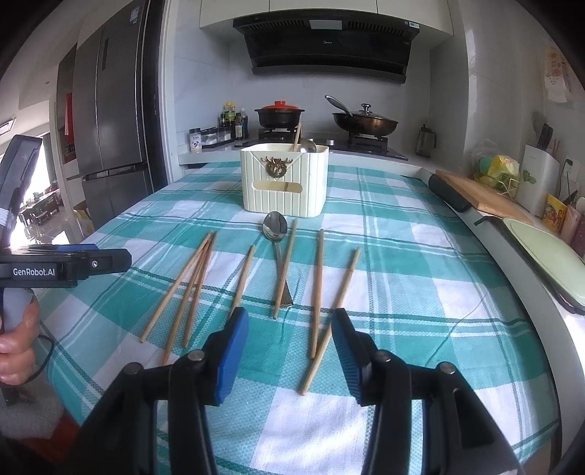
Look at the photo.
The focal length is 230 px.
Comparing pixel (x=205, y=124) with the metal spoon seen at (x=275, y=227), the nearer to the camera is the metal spoon seen at (x=275, y=227).
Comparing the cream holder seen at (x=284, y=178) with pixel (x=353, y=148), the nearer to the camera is the cream holder seen at (x=284, y=178).
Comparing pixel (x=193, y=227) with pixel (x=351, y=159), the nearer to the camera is pixel (x=193, y=227).
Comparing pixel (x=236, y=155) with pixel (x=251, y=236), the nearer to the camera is pixel (x=251, y=236).
